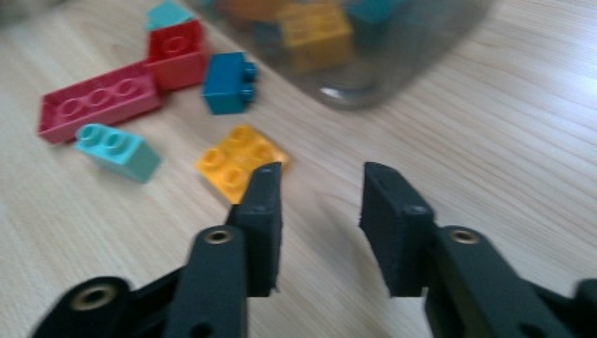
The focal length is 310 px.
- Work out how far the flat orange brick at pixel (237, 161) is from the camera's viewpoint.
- 140 millimetres
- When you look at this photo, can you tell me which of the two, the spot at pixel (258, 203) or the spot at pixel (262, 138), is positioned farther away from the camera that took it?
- The spot at pixel (262, 138)
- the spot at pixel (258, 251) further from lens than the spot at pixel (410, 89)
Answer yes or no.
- No
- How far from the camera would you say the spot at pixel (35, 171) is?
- 164 millimetres
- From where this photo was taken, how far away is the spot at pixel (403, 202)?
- 74 millimetres
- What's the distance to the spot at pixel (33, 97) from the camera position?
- 196 millimetres
